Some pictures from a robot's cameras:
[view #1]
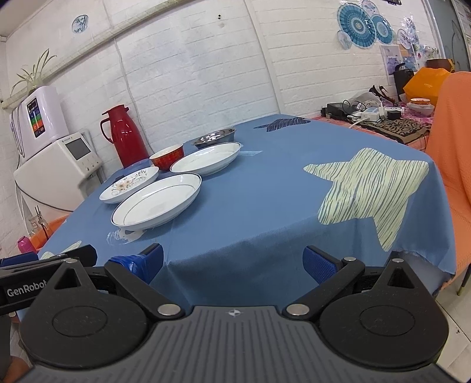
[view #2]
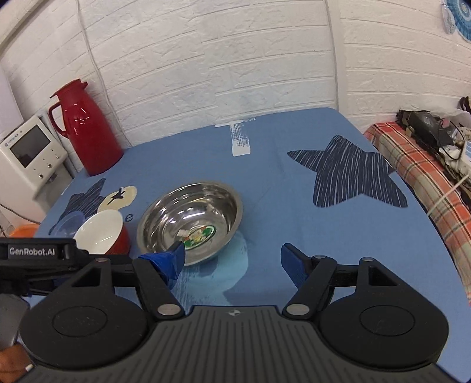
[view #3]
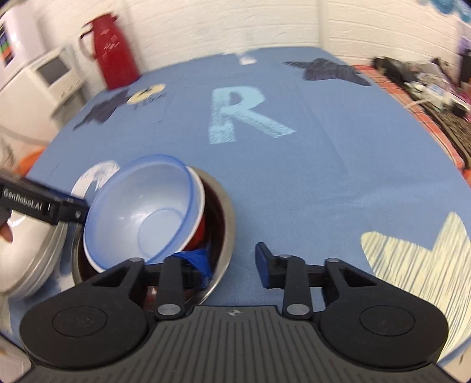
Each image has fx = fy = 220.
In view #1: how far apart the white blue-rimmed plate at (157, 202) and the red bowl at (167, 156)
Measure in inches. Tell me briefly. ~8.7 inches
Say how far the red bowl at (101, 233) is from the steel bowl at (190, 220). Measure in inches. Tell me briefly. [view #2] Roughly 6.5 inches.
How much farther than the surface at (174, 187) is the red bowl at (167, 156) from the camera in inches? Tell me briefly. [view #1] Looks like 6.4 inches.
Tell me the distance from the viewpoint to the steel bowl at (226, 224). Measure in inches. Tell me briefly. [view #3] Roughly 5.3 inches from the viewpoint.
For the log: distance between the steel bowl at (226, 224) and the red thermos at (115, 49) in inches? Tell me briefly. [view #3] Roughly 30.2 inches in a straight line.
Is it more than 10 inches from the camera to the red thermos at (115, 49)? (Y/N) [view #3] Y
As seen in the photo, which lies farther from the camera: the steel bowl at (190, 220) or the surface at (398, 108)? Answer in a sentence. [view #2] The surface at (398, 108) is further away.
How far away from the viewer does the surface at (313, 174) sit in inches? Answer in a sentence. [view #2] I'd estimate 14.1 inches.
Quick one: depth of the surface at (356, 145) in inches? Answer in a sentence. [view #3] That's 9.9 inches.
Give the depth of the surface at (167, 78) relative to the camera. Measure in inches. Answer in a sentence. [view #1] That's 36.3 inches.
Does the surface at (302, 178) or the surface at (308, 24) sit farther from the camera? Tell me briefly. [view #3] Probably the surface at (308, 24).
